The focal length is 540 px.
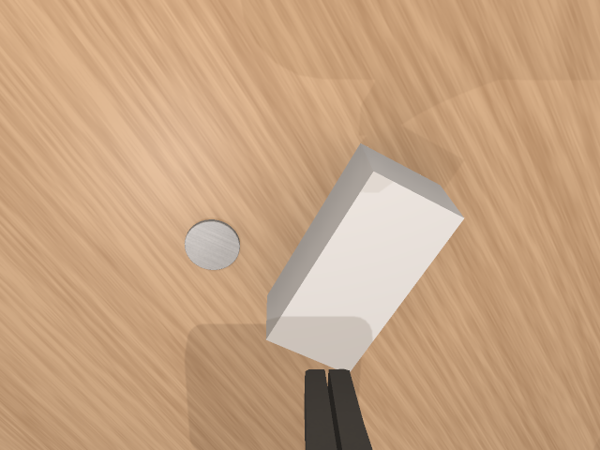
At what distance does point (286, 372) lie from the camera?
9.52 inches

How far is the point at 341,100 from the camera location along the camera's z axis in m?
0.19

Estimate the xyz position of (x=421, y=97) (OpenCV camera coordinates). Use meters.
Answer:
(0.042, -0.044, 0.190)

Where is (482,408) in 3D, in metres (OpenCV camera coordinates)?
(0.085, 0.085, 0.255)

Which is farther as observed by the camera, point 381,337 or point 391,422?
point 391,422

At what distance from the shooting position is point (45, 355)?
0.23 m

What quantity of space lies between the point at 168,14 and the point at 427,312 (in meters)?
0.15

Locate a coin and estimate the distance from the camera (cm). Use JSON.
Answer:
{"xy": [212, 245], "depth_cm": 21.0}

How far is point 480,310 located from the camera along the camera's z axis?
23.1 cm

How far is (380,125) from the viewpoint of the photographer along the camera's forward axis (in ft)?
0.64

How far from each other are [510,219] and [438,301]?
0.04m

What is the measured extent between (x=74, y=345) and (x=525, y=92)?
205mm

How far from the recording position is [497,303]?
0.23 m

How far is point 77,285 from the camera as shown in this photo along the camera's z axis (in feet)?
0.71

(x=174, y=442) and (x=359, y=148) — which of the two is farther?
(x=174, y=442)

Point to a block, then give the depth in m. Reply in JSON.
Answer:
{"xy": [358, 260], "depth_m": 0.184}

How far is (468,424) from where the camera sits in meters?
0.26

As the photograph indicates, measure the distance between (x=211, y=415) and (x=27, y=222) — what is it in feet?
0.39

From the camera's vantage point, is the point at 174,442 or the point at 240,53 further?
the point at 174,442
